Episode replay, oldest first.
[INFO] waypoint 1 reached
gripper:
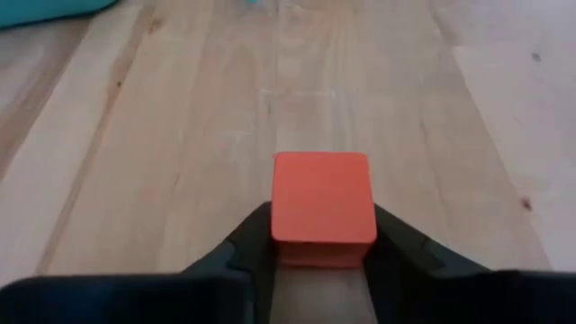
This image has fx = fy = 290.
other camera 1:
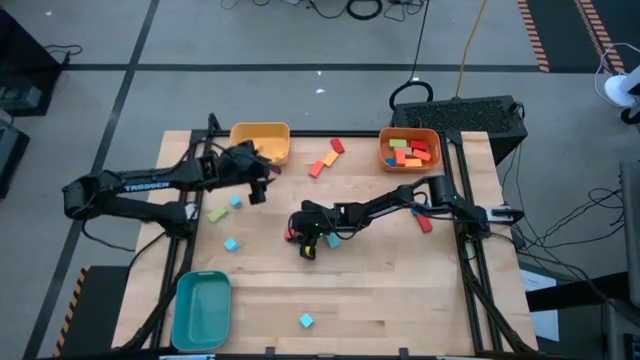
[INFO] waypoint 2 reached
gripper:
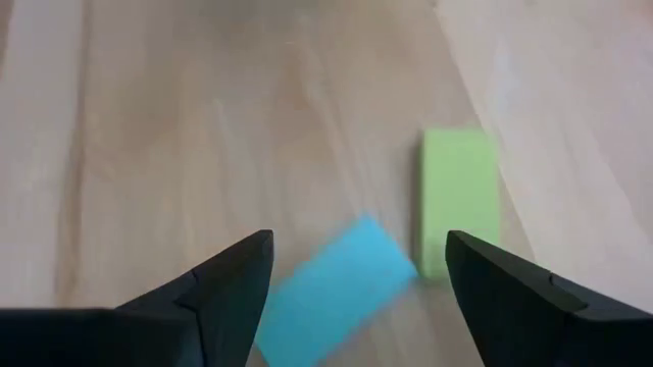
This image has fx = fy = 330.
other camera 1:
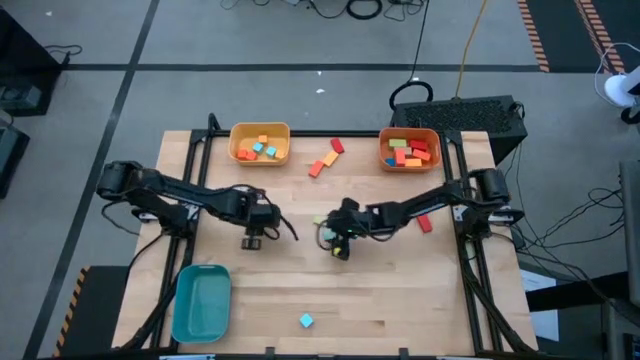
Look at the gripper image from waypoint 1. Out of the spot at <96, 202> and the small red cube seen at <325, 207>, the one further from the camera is the spot at <96, 202>.
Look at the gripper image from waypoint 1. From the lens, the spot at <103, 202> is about 12.2 centimetres away.
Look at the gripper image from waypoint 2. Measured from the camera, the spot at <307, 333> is 11.5 centimetres away.
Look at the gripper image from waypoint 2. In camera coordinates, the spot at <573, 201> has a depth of 13.9 centimetres.
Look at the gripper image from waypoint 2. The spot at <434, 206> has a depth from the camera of 12.8 centimetres.
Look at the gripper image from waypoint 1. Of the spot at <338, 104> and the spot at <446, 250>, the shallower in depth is the spot at <446, 250>.
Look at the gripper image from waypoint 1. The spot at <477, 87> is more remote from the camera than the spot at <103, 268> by 2.0 centimetres.
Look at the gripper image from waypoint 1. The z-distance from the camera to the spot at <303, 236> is 7.9 centimetres.
